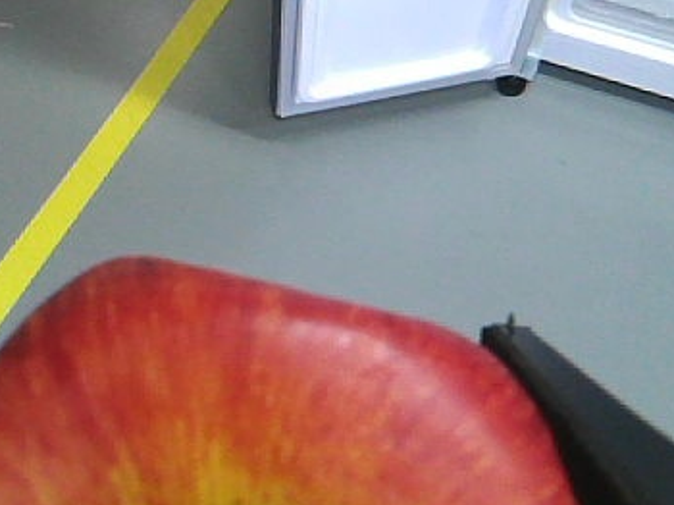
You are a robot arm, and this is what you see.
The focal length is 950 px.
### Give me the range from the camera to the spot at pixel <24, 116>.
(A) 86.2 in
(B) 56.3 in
B

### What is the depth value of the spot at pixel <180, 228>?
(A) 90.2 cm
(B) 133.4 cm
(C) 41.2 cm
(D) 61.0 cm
B

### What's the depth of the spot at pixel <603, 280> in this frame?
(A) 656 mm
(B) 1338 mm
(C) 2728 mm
B

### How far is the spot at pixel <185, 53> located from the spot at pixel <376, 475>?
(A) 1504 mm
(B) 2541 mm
A

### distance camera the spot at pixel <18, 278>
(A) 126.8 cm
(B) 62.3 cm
A

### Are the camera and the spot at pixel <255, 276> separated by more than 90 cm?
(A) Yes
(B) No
A

